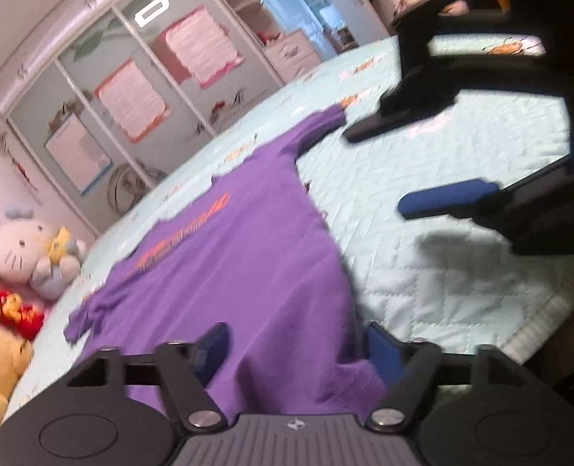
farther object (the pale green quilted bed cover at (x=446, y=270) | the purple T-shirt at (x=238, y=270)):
the purple T-shirt
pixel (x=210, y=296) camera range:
10.3 inches
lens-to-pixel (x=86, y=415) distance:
2.0 inches
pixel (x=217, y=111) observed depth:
90.5 inches
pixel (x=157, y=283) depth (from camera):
14.4 inches
